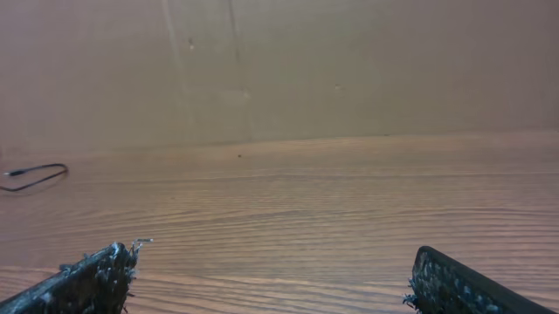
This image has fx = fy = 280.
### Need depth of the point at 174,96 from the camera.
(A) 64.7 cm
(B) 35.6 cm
A

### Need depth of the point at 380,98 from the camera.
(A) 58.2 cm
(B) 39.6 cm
A

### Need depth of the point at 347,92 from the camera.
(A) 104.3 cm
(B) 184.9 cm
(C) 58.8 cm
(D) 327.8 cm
C

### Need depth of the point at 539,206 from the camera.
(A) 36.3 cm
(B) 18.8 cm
A

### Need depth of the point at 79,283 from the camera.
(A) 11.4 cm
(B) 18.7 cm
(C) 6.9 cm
C

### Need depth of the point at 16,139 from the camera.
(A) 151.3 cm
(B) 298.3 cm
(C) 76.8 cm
C

